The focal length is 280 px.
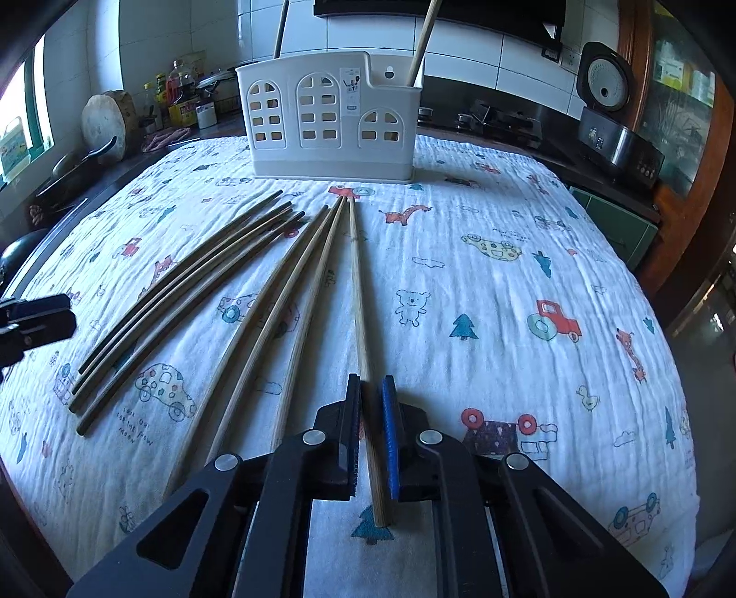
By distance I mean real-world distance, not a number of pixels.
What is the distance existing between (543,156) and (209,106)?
99.3 cm

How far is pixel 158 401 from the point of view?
4.60 inches

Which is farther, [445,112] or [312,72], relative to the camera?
[445,112]

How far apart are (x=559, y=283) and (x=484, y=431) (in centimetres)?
14.0

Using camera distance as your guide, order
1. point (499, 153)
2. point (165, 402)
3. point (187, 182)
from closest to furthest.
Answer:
point (165, 402), point (187, 182), point (499, 153)

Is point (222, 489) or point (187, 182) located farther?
point (187, 182)

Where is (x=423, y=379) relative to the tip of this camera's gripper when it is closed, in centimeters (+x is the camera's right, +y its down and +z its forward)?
(2.7, -0.4, 0.5)

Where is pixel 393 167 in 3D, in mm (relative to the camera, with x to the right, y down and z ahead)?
(28, -151, 265)

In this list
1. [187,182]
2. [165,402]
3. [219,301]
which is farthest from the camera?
[187,182]

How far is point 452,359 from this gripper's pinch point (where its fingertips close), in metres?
0.047

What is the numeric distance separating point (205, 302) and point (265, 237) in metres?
0.067

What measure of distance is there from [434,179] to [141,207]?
0.381m

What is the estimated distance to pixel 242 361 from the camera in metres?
0.137

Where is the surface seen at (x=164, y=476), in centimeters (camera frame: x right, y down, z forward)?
(-9.6, 7.8, 9.2)

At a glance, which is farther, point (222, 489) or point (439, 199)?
point (439, 199)

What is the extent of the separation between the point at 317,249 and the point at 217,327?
0.087 meters

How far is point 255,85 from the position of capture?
20.5 cm

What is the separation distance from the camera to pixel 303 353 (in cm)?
14.2

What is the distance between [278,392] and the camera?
0.419 feet

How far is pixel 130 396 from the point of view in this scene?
11.7cm

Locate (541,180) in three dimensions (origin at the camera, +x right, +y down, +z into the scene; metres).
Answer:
(0.268, -0.204, 0.339)

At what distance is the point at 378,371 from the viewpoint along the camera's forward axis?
5.38 inches

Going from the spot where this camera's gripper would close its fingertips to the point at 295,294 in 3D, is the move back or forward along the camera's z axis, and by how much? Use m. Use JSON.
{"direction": "forward", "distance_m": 0.037}

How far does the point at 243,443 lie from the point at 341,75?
0.291 meters

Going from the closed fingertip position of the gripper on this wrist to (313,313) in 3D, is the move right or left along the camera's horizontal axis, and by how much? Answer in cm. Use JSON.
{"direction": "left", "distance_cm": 3.1}

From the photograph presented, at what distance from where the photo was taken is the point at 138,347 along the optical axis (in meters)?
0.138

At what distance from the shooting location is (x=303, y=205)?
0.235 m
